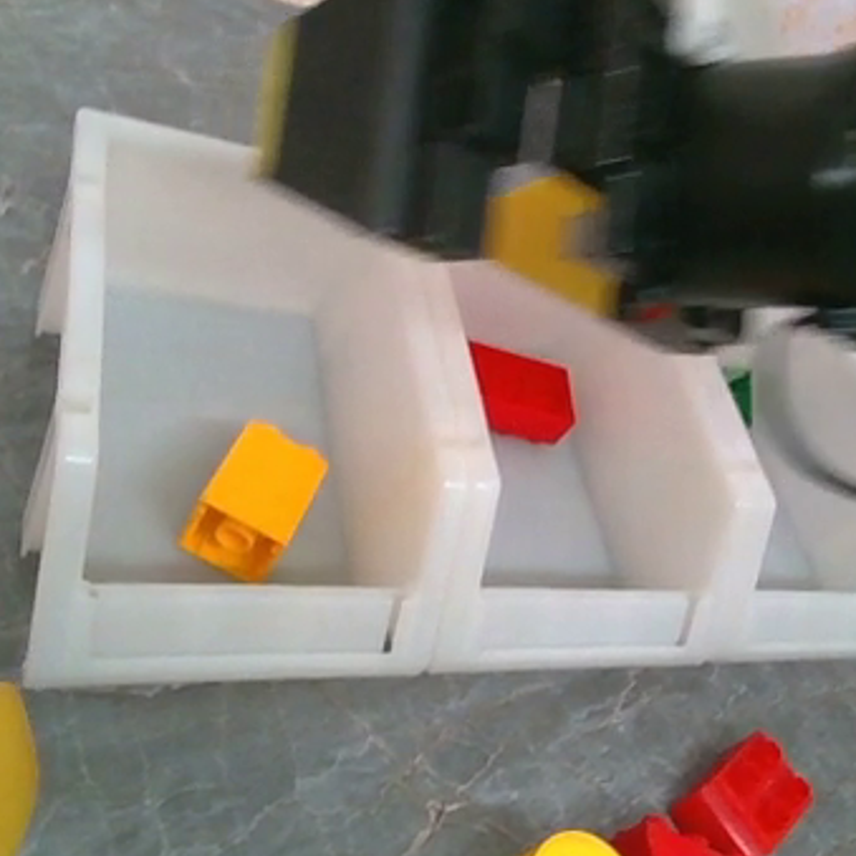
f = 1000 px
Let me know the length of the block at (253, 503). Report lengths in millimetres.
Roughly 48 mm
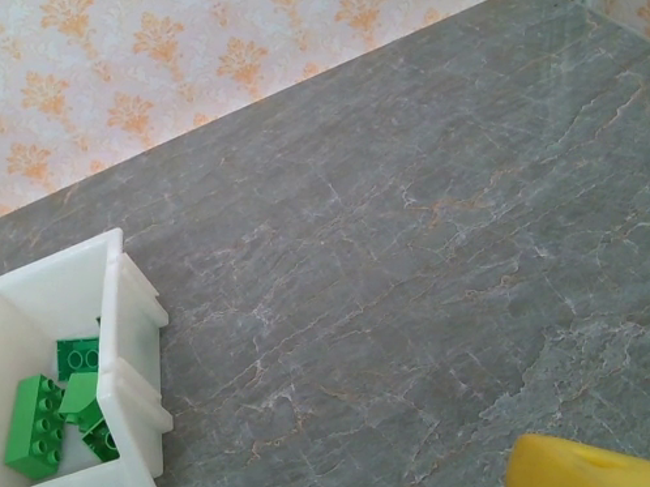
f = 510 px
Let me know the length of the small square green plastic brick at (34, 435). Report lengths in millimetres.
Roughly 66 mm
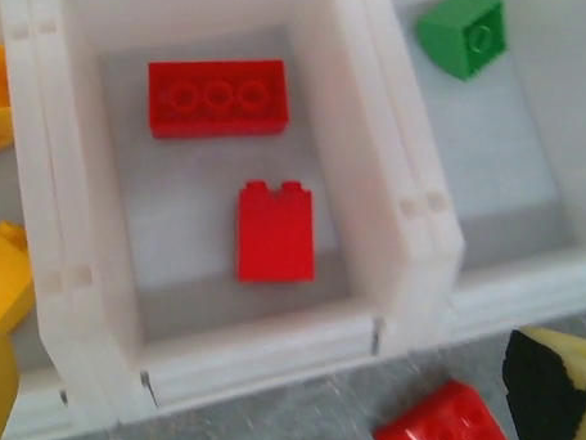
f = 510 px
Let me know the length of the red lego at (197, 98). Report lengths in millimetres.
Roughly 63 mm
